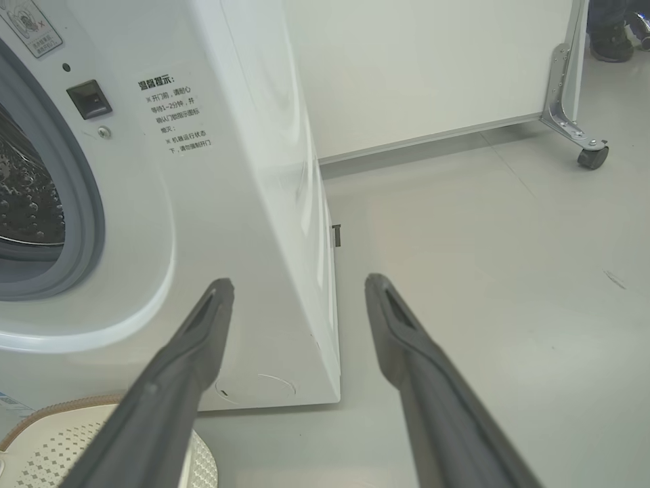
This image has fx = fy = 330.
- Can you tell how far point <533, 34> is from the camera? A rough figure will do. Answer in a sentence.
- The distance between the lens and point <533, 34> is 31 inches.
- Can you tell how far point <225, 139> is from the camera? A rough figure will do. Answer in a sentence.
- The distance between the lens and point <225, 139> is 8 inches.
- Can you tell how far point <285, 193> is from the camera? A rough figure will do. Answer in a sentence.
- The distance between the lens and point <285, 193> is 12 inches.
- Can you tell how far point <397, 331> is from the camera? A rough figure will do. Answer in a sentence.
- The distance between the lens and point <397, 331> is 3 inches.
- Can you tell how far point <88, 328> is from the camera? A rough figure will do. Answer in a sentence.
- The distance between the lens and point <88, 328> is 15 inches.
